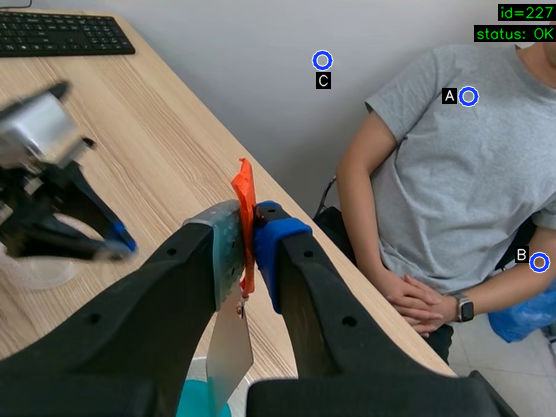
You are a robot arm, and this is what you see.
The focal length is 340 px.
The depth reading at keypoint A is 70.7 cm.
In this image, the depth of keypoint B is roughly 78.5 cm.
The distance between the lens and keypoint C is 84.6 cm.
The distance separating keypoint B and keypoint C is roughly 70.9 cm.
